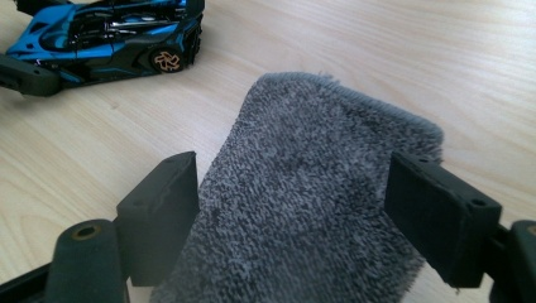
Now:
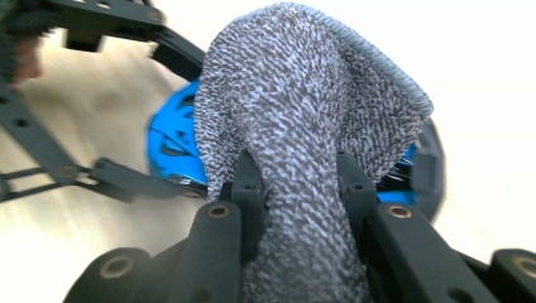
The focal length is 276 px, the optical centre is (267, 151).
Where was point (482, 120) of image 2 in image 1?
out of view
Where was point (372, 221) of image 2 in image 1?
on the gripper
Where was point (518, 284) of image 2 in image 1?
on the gripper
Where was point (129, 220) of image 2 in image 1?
[25, 115]
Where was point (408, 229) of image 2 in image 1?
on the gripper
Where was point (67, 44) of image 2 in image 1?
out of view
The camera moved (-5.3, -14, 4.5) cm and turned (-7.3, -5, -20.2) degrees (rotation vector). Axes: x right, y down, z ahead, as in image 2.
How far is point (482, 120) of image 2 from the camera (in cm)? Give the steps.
In image 1: out of view, so can't triangulate
Depth: about 17.2 cm
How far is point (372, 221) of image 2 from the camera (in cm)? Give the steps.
In image 1: it moves with the camera, so can't triangulate
Depth: about 6.8 cm
